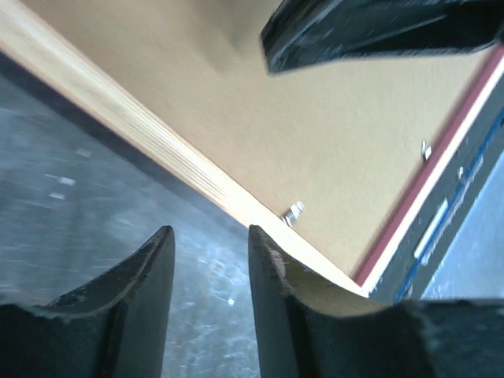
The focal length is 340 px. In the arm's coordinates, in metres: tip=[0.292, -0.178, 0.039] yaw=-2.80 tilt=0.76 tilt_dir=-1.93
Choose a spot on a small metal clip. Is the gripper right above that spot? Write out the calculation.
Small metal clip: pixel (288, 218)
Going straight down, the gripper lands at: (176, 208)
Gap right in the image ≈ 0.074 m
Gap up in the image ≈ -0.020 m
Image right, in the arm's axes = (cos(yaw), sin(yaw)) = (cos(-2.80), sin(-2.80)) = (-0.942, -0.335)
Image up, in the arm's axes = (-sin(yaw), cos(yaw)) = (0.335, -0.942)
Move = gap right · image right + gap up · image up = 0.074 · (-0.942, -0.335) + (-0.020) · (0.335, -0.942) = (-0.076, -0.006) m
New position = tip + move = (0.292, -0.178) + (-0.076, -0.006) = (0.216, -0.184) m
Distance to move = √((-0.076)² + (-0.006)²) = 0.076 m
Lined up (within 0.02 m)? 0.076 ≥ 0.02, so no
